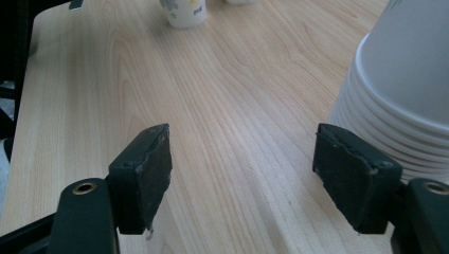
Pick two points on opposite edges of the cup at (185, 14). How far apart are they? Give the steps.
Real size ≈ 5.1 cm
Endpoints: (166, 14), (205, 14)
Apparent size = 205 − 166 = 39 px
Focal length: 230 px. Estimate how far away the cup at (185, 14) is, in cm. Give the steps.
Depth = focal length × real size ÷ apparent size = 230 × 5.1 ÷ 39 = 30.1 cm
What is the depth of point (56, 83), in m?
0.283
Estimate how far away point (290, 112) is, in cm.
21.1
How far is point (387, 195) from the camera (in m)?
0.067
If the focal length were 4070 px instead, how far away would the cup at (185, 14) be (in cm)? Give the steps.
Depth = focal length × real size ÷ apparent size = 4070 × 5.1 ÷ 39 = 532.2 cm
